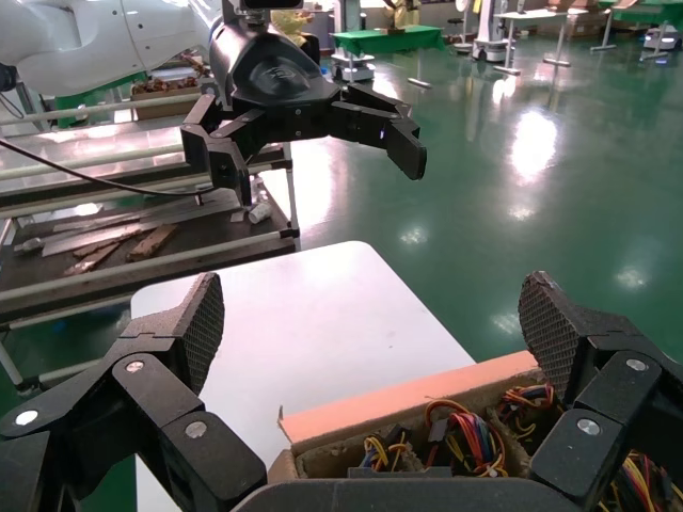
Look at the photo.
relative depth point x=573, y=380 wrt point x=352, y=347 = -76.5cm
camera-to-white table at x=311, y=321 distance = 94.6cm
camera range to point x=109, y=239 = 200.0cm
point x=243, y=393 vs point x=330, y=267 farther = Point x=330, y=267
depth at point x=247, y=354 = 87.1cm
